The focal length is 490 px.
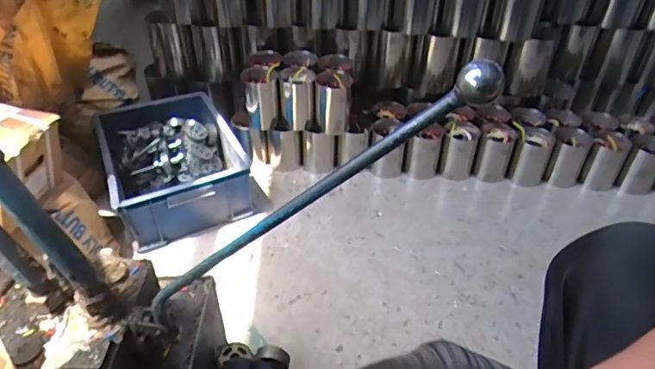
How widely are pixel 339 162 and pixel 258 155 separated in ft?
0.701

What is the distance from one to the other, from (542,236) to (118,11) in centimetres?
185.3

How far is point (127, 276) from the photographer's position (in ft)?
1.927

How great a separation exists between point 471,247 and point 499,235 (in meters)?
0.084

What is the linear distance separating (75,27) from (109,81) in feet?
1.018

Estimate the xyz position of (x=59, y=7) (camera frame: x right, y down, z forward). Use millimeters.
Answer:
(-492, -326, 903)

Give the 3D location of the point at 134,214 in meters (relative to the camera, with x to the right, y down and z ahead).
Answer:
(-0.398, 0.061, 1.011)

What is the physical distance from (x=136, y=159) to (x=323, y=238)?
466 mm

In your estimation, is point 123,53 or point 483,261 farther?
point 123,53

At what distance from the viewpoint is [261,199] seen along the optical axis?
121.9cm

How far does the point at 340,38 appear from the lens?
126.0 centimetres

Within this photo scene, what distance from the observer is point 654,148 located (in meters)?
1.175

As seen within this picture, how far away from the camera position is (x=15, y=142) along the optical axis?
31.44 inches

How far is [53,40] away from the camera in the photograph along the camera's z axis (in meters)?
0.944

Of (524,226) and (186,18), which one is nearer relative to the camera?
(524,226)

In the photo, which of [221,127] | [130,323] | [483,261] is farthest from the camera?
[221,127]

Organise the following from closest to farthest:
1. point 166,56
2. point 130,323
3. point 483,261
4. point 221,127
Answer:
1. point 130,323
2. point 483,261
3. point 221,127
4. point 166,56

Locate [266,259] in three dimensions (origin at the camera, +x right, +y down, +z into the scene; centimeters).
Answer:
(-13.0, 16.2, 105.4)

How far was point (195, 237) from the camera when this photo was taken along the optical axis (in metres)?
1.104

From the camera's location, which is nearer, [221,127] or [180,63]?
[221,127]

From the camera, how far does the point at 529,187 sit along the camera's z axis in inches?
48.02

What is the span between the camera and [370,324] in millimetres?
936

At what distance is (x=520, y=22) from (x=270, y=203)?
2.391 ft
